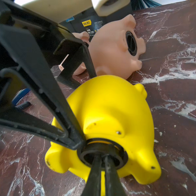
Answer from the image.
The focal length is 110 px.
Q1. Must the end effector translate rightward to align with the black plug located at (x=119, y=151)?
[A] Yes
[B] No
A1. A

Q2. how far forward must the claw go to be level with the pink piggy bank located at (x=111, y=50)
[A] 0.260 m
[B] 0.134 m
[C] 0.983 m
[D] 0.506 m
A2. B

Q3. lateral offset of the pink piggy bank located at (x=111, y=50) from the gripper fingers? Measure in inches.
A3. Right by 0.5 in.

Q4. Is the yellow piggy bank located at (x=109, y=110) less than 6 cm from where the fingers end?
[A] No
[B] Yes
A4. B

